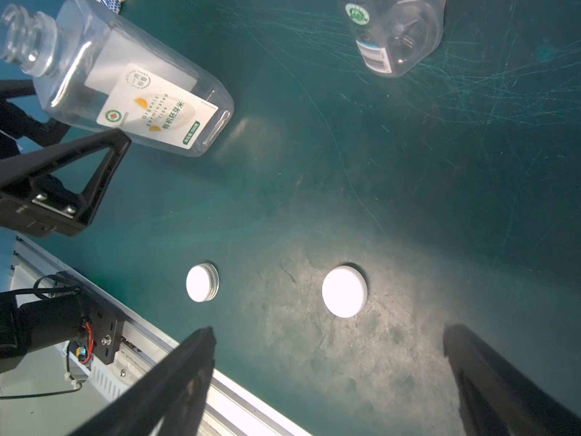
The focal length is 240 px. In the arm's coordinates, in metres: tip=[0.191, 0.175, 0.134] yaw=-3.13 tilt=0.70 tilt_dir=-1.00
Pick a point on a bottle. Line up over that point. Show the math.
Bottle: at (108, 77)
Spot straight below the gripper: (387, 284)
Error right in the picture ~ -0.193 m
Error up in the picture ~ 0.153 m
Picture right, in the arm's axes = (cos(yaw), sin(yaw)) = (cos(-3.13), sin(-3.13)) = (-1.000, -0.012)
Picture up, in the arm's axes = (-sin(yaw), cos(yaw)) = (0.012, -1.000)
Move = error right * picture right + error up * picture up = -0.193 * (-1.000, -0.012) + 0.153 * (0.012, -1.000) = (0.195, -0.151) m
New position = tip + move = (0.191, 0.175) + (0.195, -0.151) = (0.386, 0.024) m
Length of the move = sqrt(0.195**2 + (-0.151)**2) = 0.247 m
Lined up before moving (within 0.02 m)? 0.247 >= 0.02, so no
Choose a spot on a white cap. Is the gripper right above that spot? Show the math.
White cap: at (343, 283)
Spot straight below the gripper: (387, 284)
Error right in the picture ~ -0.035 m
Error up in the picture ~ -0.001 m
Picture right, in the arm's axes = (cos(yaw), sin(yaw)) = (cos(-3.13), sin(-3.13)) = (-1.000, -0.012)
Picture up, in the arm's axes = (-sin(yaw), cos(yaw)) = (0.012, -1.000)
Move = error right * picture right + error up * picture up = -0.035 * (-1.000, -0.012) + (-0.001) * (0.012, -1.000) = (0.035, 0.001) m
New position = tip + move = (0.191, 0.175) + (0.035, 0.001) = (0.226, 0.176) m
Length of the move = sqrt(0.035**2 + 0.001**2) = 0.035 m
Lined up (within 0.02 m)? 0.035 >= 0.02, so no
